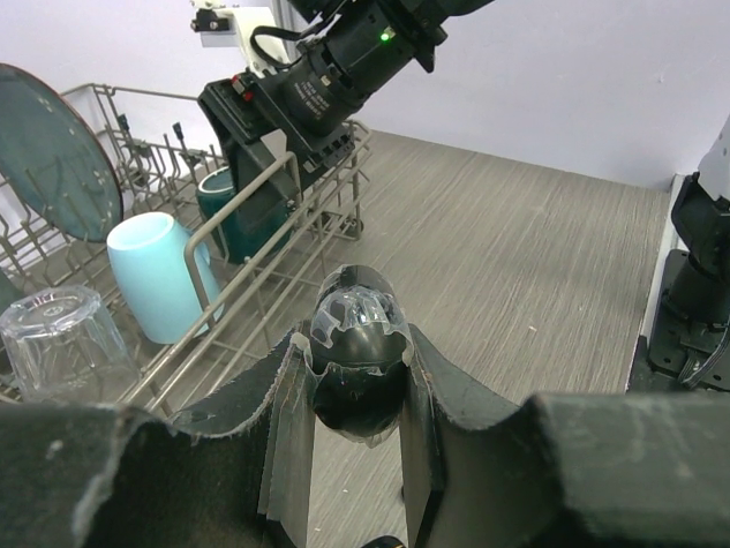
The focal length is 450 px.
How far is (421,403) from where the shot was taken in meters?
0.085

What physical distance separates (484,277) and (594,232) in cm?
17.5

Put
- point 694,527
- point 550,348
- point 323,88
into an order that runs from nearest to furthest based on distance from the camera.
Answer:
point 694,527
point 323,88
point 550,348

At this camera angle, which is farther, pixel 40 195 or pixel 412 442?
pixel 40 195

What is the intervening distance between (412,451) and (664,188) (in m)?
0.758

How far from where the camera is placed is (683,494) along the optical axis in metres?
0.030

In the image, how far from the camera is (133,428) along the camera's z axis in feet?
0.120

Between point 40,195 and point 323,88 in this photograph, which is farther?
point 40,195

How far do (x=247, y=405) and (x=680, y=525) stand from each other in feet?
0.213

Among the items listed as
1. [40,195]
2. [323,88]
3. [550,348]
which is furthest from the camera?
[40,195]

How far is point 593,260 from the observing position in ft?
1.762

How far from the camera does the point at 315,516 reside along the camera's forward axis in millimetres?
335

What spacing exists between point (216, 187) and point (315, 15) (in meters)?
0.226

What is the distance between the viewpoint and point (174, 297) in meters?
0.388

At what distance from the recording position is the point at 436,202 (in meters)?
0.651

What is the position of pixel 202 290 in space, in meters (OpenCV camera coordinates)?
(-0.103, 0.010, 0.286)

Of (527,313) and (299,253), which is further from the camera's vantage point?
(299,253)

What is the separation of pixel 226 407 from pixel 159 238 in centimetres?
33.0

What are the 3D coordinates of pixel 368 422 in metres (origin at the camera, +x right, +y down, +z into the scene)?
(0.001, 0.038, 0.116)

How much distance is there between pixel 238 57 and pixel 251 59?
55.8 cm

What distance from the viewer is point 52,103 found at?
44.1 centimetres

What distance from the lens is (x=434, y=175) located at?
70.9 cm

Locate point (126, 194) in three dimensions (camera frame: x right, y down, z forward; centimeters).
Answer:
(-37.0, -12.3, 69.9)
